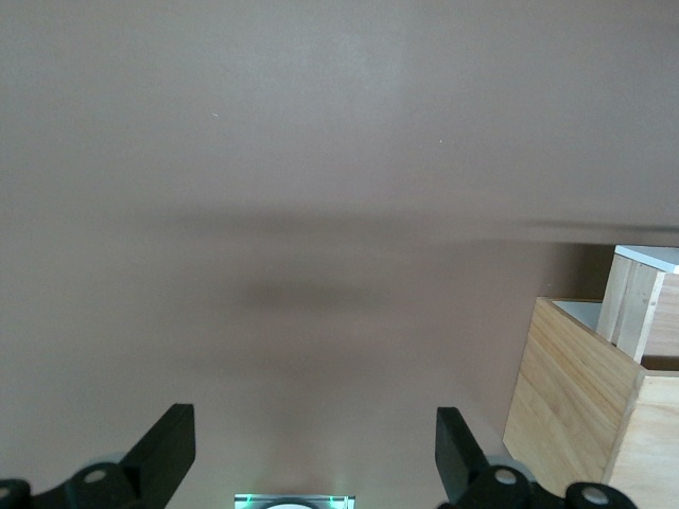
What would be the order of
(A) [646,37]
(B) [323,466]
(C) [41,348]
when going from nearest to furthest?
(A) [646,37] → (C) [41,348] → (B) [323,466]

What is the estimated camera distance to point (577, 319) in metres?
0.523

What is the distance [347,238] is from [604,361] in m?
0.323

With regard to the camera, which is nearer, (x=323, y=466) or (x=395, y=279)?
(x=395, y=279)

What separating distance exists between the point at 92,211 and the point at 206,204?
140 mm

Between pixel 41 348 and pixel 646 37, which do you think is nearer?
pixel 646 37

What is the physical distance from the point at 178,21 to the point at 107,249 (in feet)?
0.938

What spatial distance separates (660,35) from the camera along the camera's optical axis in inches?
19.19

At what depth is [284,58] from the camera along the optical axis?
1.532 ft

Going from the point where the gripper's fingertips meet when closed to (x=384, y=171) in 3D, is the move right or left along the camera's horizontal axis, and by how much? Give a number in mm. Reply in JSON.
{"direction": "right", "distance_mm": 62}

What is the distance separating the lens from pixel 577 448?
0.463 meters

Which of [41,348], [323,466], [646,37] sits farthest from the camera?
[323,466]

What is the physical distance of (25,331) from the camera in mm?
547

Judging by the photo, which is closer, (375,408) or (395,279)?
(395,279)

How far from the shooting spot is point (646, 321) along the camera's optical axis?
1.348ft

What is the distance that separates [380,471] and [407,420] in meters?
0.108

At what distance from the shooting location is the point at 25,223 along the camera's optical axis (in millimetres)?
504

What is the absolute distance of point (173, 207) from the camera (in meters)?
0.510

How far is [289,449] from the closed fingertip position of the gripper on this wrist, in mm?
533

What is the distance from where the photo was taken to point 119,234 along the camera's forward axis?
20.36 inches

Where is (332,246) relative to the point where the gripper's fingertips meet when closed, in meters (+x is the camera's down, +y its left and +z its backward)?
(-0.079, 0.003, -0.375)

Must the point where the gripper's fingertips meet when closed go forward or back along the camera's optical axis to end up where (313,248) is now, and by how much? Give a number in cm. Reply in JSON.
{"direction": "forward", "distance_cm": 37.5}

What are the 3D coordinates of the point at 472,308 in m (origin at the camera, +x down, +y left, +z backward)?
(0.070, -0.185, -0.586)

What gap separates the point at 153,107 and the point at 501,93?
1.355 ft

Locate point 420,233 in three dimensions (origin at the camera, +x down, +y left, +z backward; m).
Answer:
(-0.033, -0.103, -0.543)

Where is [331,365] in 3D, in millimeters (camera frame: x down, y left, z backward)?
(154, 16, -595)

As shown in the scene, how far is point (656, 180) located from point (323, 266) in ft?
1.517
